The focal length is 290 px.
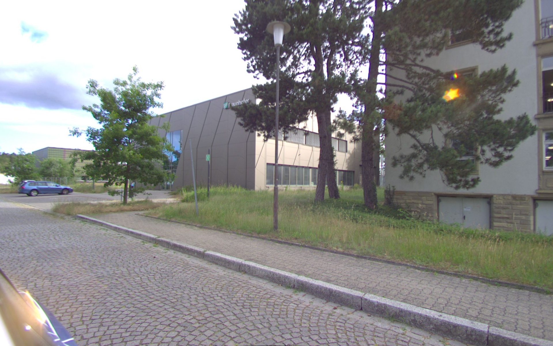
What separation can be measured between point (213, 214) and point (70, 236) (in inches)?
165

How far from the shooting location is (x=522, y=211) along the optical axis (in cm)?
1395

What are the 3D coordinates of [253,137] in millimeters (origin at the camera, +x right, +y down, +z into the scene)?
(-1788, -3126, 26664)

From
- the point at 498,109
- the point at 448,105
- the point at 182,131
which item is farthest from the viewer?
the point at 182,131

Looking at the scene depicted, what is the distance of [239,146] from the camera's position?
27.9 m

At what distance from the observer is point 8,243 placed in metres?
6.80

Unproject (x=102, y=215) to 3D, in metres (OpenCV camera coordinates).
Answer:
(-7.07, 1.77, 11.97)

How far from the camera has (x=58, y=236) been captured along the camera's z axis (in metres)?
7.95

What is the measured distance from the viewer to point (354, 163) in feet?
137

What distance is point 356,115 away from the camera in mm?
9390

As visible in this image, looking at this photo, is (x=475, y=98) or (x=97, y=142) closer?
(x=475, y=98)

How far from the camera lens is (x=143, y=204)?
608 inches

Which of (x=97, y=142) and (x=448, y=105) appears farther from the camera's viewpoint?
(x=97, y=142)

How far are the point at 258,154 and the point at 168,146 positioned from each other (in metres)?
12.2

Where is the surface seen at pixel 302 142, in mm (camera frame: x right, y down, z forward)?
(3456, -3283, 32310)

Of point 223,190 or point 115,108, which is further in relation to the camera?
point 223,190

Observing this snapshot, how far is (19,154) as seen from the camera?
3656 centimetres

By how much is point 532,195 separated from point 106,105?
21648 mm

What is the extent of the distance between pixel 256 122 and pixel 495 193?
498 inches

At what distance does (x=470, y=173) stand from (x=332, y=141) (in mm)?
9123

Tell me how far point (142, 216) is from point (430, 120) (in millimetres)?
11070

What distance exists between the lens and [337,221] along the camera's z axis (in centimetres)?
937

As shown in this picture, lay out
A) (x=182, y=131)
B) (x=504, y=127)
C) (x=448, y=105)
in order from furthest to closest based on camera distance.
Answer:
(x=182, y=131) → (x=504, y=127) → (x=448, y=105)
